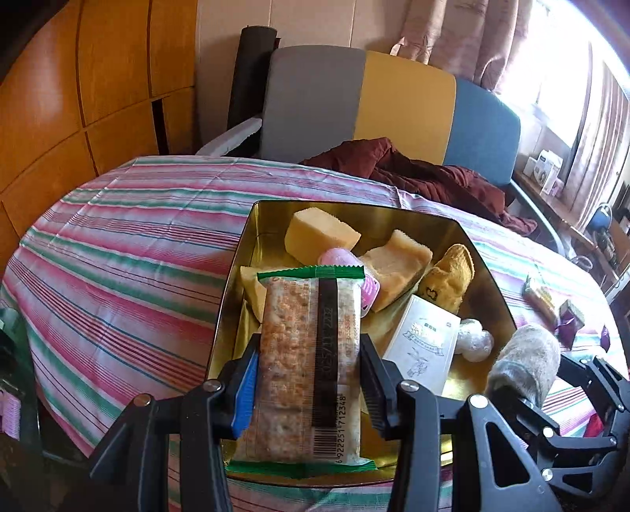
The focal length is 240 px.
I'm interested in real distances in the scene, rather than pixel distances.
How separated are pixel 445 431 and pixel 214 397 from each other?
7.9 cm

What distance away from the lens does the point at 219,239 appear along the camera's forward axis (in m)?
0.31

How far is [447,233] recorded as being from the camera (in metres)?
0.30

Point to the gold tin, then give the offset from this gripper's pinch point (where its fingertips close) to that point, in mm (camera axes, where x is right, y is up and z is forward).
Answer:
(488,276), offset (207, 34, 93)

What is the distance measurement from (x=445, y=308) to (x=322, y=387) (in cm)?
18.4

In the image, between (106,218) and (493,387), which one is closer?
(493,387)

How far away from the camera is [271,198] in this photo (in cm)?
38.2

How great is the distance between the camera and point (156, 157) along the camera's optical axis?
519 mm

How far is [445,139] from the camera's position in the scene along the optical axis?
0.74 m

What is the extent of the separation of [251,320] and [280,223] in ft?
0.44

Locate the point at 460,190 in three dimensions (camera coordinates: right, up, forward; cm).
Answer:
(37.6, 21.1, 49.4)

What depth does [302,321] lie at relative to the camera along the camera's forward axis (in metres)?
0.11

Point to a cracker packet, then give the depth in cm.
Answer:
(311, 355), 10.0 cm

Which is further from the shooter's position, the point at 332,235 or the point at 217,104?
the point at 217,104

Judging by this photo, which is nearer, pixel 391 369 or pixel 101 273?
pixel 391 369

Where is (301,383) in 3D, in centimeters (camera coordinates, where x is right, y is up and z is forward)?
(-0.3, -4.4, 9.3)

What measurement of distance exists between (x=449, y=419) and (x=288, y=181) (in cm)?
43.0

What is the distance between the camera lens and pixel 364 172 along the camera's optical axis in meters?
0.53

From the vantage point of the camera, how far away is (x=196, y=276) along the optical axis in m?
0.27
